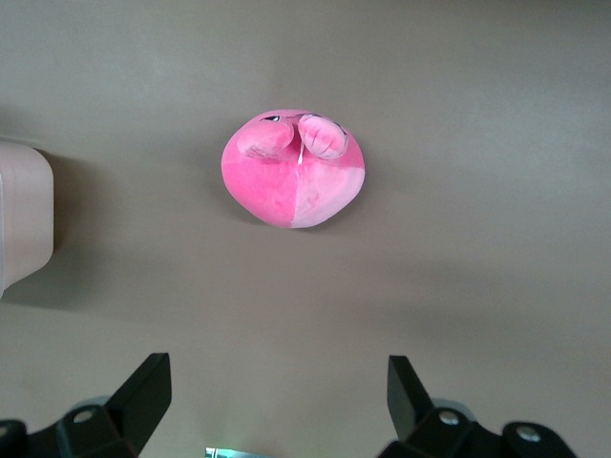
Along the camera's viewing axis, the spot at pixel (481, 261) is 0.590 m out.
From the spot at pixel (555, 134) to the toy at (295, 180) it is 0.415 m.
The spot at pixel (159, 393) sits 0.147 m from the camera.
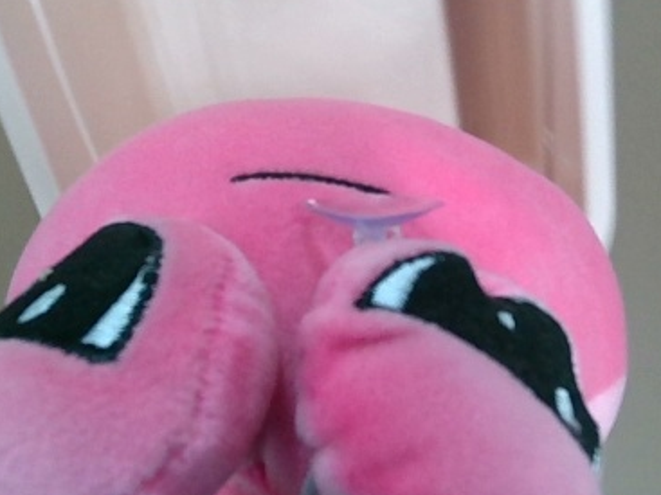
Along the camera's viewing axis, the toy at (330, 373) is 0.105 m out.
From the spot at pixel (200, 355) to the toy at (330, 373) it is 0.020 m.
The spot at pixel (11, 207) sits 0.449 m from the camera.
